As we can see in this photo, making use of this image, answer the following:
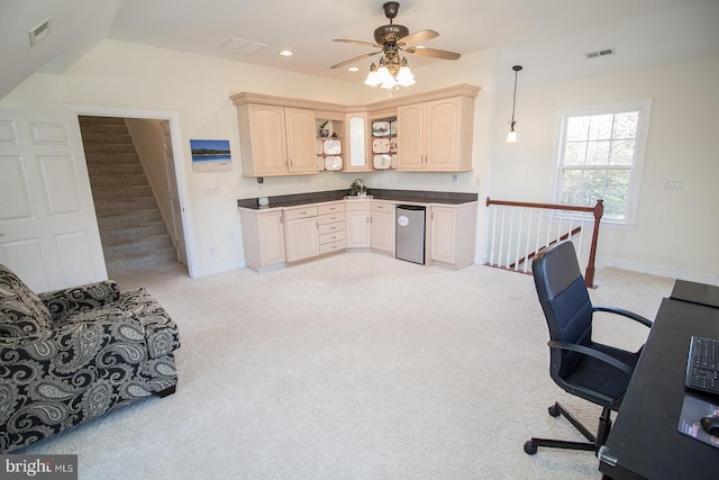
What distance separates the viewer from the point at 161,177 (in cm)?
563

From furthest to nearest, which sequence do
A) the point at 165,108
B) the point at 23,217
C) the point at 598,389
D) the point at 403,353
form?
the point at 165,108
the point at 23,217
the point at 403,353
the point at 598,389

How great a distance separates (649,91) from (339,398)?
17.5ft

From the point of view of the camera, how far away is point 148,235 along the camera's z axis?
18.5ft

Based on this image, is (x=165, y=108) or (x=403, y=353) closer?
(x=403, y=353)

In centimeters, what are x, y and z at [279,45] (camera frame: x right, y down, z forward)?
(-94, -229, 405)

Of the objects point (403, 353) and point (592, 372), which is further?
point (403, 353)

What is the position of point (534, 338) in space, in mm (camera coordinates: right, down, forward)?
(1484, 840, 2926)

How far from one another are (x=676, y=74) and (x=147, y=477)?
6383 millimetres

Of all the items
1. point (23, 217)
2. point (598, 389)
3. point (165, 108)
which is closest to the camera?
point (598, 389)

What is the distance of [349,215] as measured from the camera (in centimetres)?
563

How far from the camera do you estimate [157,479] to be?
5.57ft

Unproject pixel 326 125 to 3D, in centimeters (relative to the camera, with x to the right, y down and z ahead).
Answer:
(-55, -189, 567)

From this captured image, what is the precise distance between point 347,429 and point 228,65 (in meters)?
4.61

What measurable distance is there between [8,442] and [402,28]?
373 cm

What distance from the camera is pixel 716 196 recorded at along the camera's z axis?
4.10 metres

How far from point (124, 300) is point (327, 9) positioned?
300 centimetres

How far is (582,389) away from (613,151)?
15.5 feet

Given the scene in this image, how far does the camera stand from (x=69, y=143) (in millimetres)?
3557

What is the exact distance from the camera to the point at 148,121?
228 inches

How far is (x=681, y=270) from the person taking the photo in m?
4.38

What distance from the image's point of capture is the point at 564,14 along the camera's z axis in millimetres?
3295

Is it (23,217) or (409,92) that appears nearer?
(23,217)
